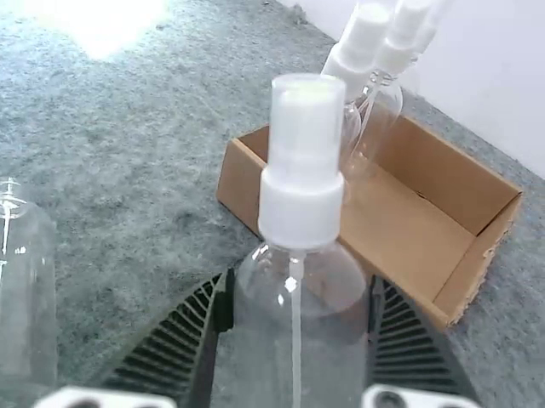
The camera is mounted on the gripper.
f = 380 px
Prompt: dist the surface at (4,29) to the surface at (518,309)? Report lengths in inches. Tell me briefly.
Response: Close to 19.3 inches.

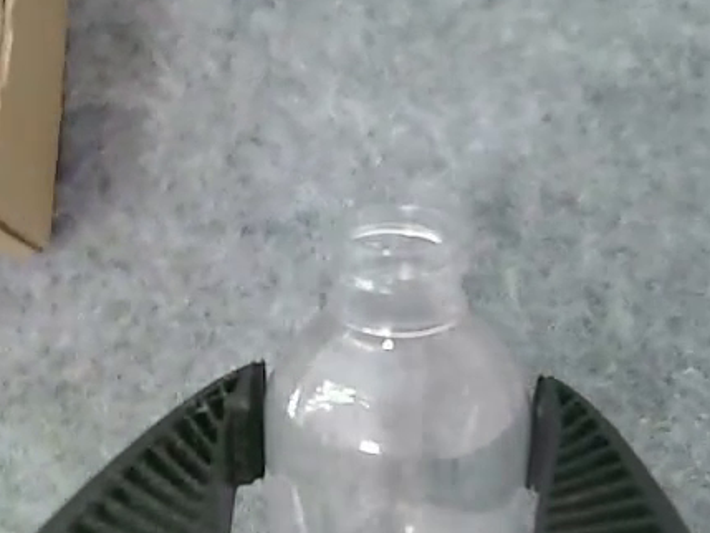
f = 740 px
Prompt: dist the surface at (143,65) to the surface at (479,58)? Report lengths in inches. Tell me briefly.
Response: Close to 4.0 inches.

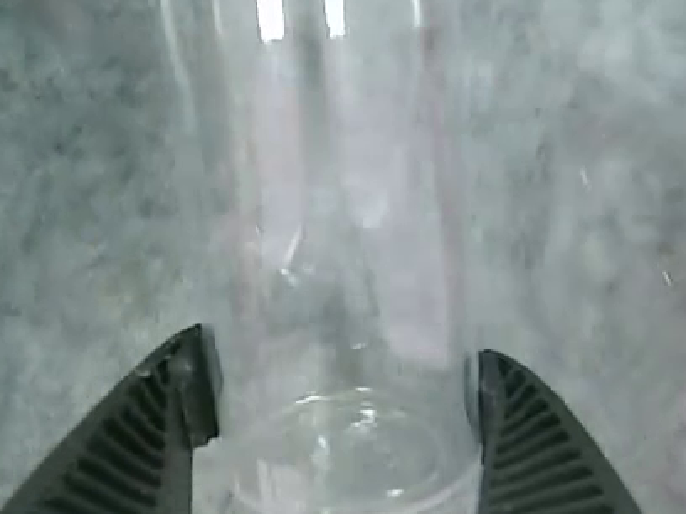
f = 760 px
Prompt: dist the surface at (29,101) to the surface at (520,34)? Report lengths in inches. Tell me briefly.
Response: Close to 4.2 inches.

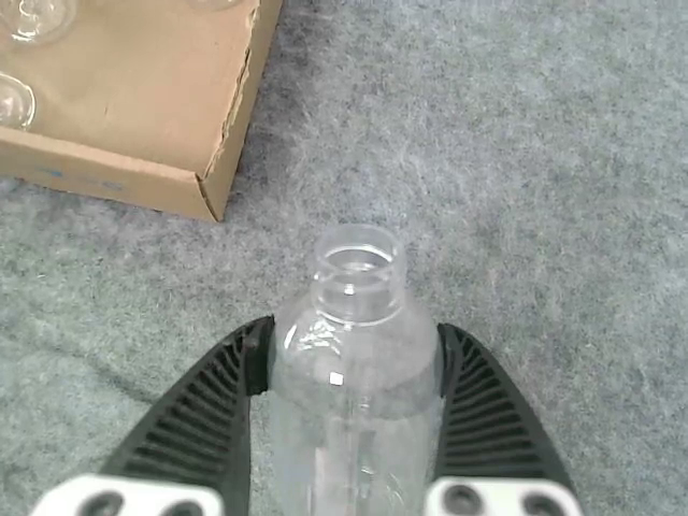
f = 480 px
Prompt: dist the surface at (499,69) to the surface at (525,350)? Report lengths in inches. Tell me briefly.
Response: Close to 5.8 inches.

